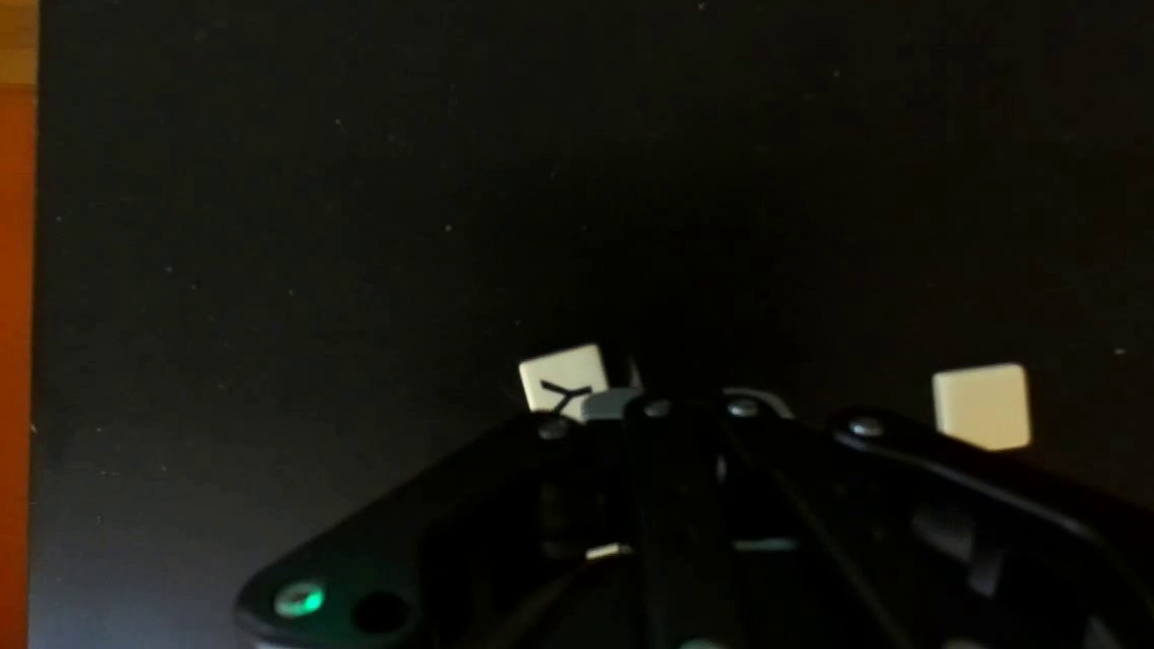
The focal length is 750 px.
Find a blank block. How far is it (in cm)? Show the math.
Position in the image: (982, 400)
Edge pixels: (935, 414), (1028, 404)
Size in pixels = sqrt((1028 - 935)^2 + (414 - 404)^2) = 94 px
Real size: about 2.1 cm
Depth = focal length * real size / size in pixels = 750 * 2.1 / 94 = 16.8 cm
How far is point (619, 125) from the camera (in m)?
0.169
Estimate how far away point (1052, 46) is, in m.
0.164
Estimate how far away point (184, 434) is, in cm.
18.0
